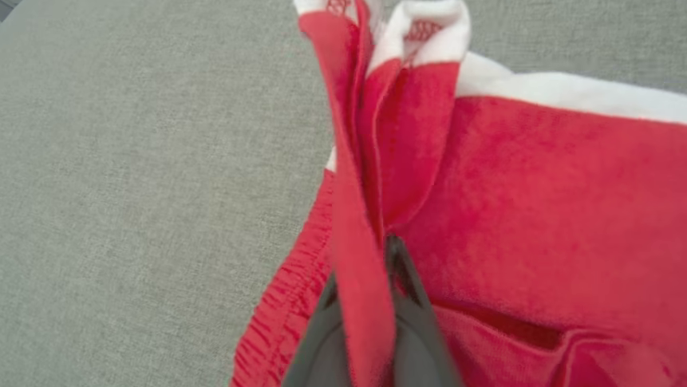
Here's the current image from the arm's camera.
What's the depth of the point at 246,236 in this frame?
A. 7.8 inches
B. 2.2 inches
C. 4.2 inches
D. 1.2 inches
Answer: A.
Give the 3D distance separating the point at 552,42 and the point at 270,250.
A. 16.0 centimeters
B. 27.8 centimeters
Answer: A.
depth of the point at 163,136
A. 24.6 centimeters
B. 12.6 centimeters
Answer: A.
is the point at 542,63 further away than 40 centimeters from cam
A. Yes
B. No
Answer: B.
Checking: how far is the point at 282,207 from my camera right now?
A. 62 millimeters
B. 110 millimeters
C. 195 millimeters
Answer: C.
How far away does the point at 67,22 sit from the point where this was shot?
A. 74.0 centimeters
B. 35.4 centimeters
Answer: B.
